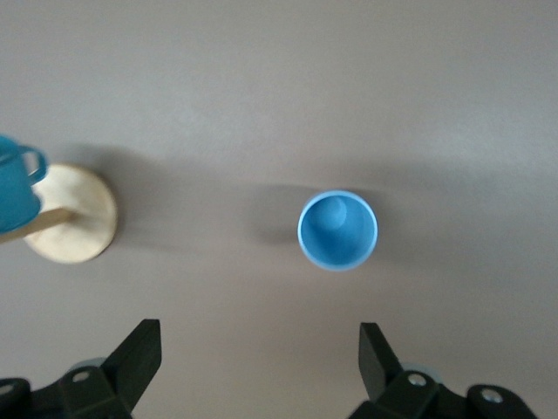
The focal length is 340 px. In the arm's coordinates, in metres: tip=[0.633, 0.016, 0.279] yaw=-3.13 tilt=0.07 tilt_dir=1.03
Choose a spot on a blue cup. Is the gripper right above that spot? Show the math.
Blue cup: at (20, 204)
Spot straight below the gripper: (281, 230)
Gap right in the image ≈ -0.237 m
Gap up in the image ≈ 0.052 m
Image right, in the arm's axes = (cos(yaw), sin(yaw)) = (cos(-3.13), sin(-3.13)) = (-1.000, -0.012)
Image up, in the arm's axes = (-sin(yaw), cos(yaw)) = (0.012, -1.000)
Move = gap right × image right + gap up × image up = -0.237 × (-1.000, -0.012) + 0.052 × (0.012, -1.000) = (0.238, -0.049) m
New position = tip + move = (0.633, 0.016) + (0.238, -0.049) = (0.871, -0.033) m
Length of the move = √(0.238² + (-0.049)²) = 0.243 m
Lined up (within 0.02 m)? 0.243 ≥ 0.02, so no
